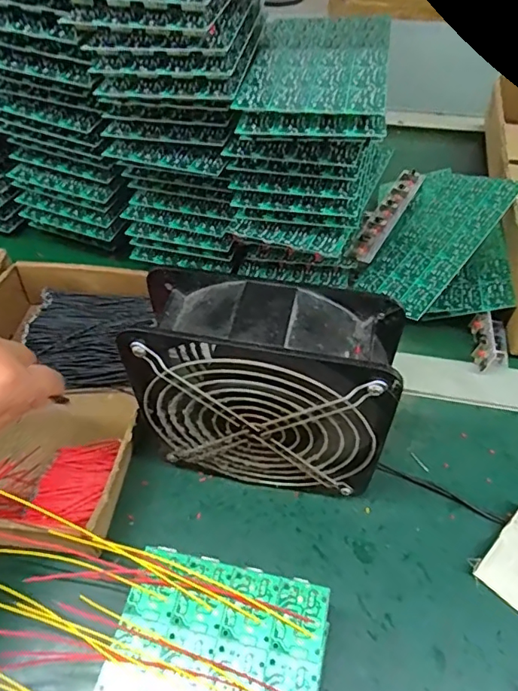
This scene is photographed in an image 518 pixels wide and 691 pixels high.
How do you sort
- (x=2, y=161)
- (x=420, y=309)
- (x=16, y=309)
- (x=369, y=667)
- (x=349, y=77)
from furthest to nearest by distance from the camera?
(x=2, y=161) → (x=16, y=309) → (x=420, y=309) → (x=349, y=77) → (x=369, y=667)

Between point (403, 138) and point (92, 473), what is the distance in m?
0.613

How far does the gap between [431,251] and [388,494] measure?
223 mm

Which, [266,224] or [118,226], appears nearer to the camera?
[266,224]

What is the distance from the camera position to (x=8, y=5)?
1.238 feet

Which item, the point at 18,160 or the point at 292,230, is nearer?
the point at 292,230

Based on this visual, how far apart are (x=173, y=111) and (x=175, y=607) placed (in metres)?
0.355

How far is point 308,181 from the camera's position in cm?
40.7

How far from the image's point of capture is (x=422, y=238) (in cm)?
47.3

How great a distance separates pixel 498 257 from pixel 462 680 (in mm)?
358

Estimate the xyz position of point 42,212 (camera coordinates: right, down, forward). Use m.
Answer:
(-0.223, -0.137, 0.521)

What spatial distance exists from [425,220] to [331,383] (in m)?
0.299

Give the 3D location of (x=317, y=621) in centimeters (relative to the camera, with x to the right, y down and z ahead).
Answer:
(3.0, 14.1, 26.0)

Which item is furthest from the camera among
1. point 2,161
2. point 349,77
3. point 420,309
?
point 2,161

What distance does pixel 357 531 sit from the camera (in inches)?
13.55

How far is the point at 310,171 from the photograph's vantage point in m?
0.399

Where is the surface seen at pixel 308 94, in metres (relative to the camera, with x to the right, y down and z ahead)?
(0.035, -0.179, 0.361)

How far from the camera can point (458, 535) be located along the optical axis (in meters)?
0.340

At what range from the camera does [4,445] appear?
38.4cm

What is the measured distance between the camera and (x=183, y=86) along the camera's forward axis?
0.371 metres

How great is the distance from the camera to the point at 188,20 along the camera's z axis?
33.8 cm

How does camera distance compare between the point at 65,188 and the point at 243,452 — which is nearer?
the point at 243,452

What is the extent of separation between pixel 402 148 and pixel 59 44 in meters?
0.477
